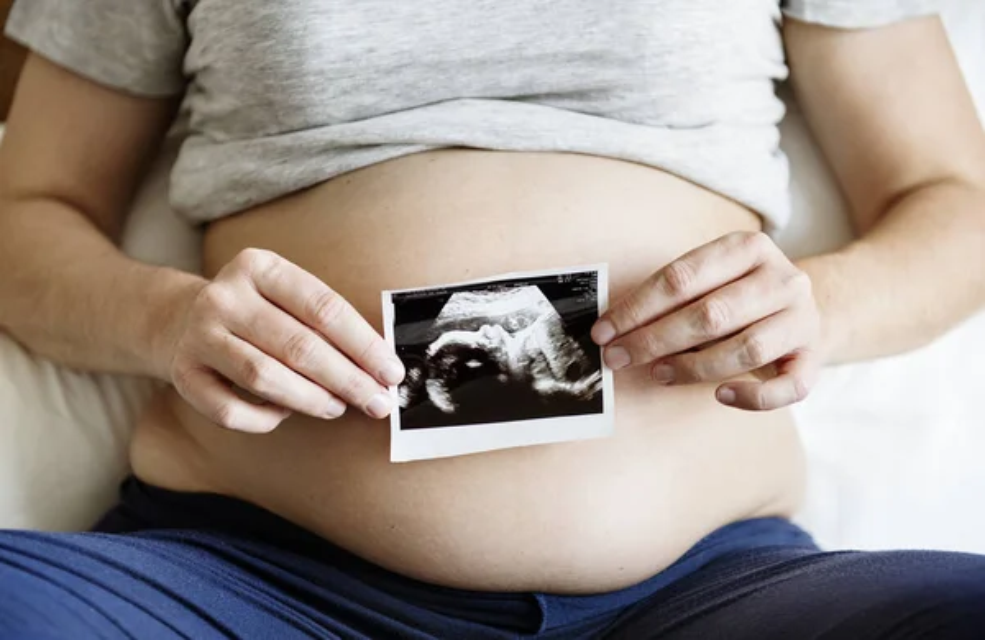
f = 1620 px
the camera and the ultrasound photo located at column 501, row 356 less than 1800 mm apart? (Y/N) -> Y
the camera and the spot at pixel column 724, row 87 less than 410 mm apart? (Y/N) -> N
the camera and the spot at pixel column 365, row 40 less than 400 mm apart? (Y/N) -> N
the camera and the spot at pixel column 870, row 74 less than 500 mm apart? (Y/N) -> N
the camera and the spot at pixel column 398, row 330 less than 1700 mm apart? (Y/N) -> Y
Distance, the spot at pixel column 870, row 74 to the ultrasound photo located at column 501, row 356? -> roughly 0.285 m
